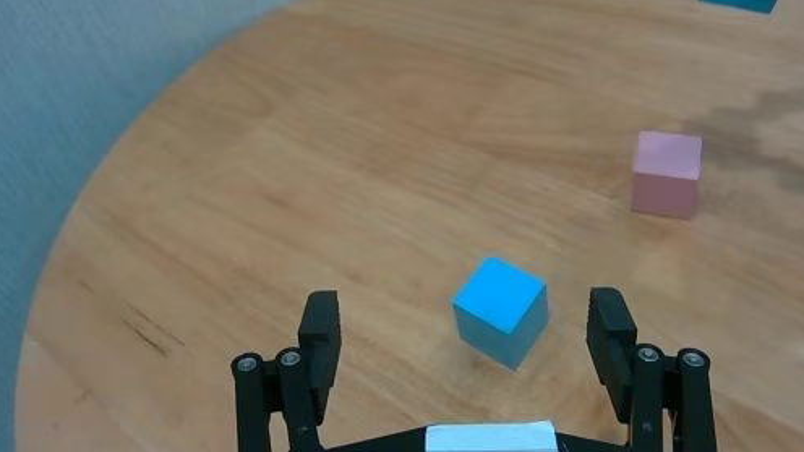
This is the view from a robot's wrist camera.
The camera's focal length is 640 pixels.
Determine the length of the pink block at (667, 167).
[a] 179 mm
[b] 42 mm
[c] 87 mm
b
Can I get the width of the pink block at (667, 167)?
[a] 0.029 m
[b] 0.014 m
a
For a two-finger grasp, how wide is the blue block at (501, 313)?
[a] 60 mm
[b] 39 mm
b
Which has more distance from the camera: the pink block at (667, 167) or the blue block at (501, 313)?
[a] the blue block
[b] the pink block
b
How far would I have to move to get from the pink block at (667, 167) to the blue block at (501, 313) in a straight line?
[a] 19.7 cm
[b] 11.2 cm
b
